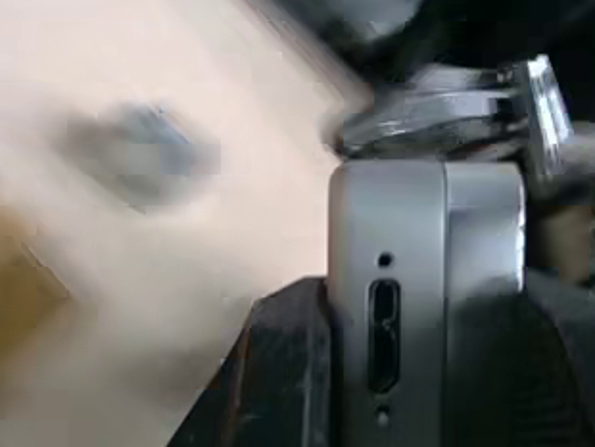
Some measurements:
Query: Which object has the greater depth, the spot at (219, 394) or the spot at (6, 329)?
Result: the spot at (6, 329)
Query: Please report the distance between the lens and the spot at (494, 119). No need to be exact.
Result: 189 mm
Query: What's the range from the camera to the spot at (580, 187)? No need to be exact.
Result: 198 mm
